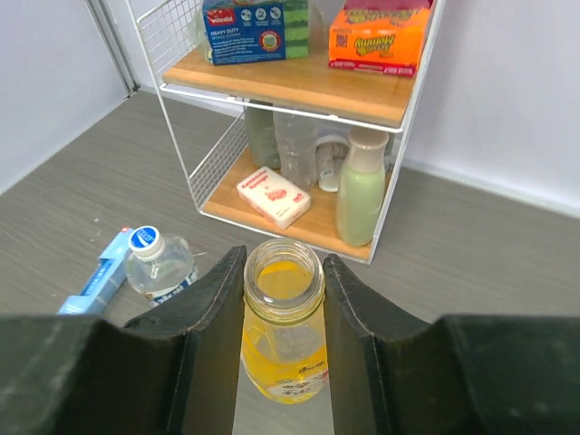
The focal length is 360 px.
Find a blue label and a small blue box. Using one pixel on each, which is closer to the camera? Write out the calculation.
Blue label: pixel (245, 33), depth: about 41.0 cm
Small blue box: pixel (107, 278), depth: about 50.5 cm
Depths: 41.0 < 50.5
Answer: blue label
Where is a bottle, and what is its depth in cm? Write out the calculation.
Location: (159, 263)
Edge pixels: (128, 279), (187, 242)
Span in the image = sqrt((187 - 128)^2 + (279 - 242)^2) = 70 px
Actual span: about 6.9 cm
Depth = focal length * actual span / span in the image = 360 * 6.9 / 70 = 35.5 cm
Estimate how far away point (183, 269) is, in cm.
36.8
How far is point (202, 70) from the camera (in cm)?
43.1
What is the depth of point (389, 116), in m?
0.35
